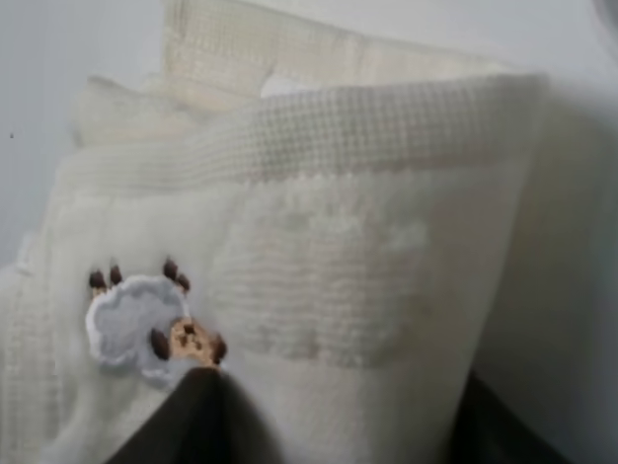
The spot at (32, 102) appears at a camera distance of 212 millimetres.
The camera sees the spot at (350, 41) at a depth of 134 millimetres.
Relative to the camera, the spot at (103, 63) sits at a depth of 189 millimetres.
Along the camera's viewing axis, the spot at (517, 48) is 113 millimetres out.
